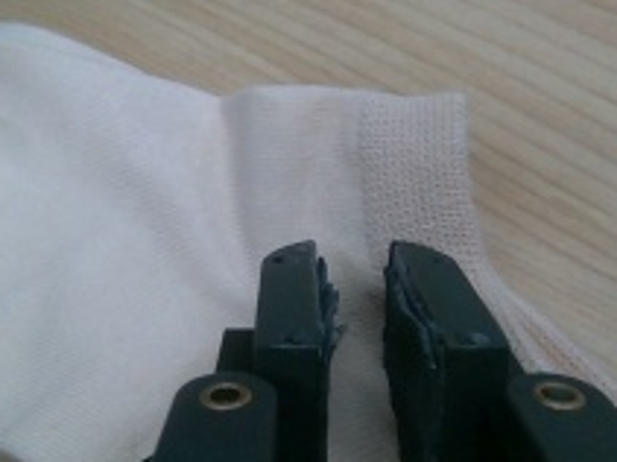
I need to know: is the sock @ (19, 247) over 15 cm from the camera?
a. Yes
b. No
b
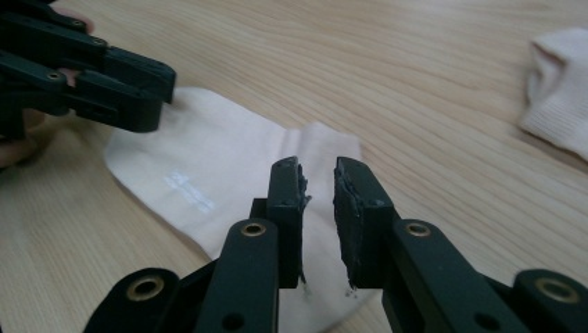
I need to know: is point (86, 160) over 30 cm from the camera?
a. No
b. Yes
a
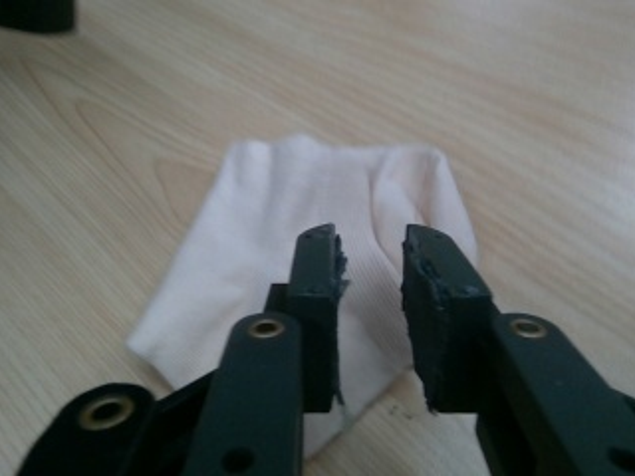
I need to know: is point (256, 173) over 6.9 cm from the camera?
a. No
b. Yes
b
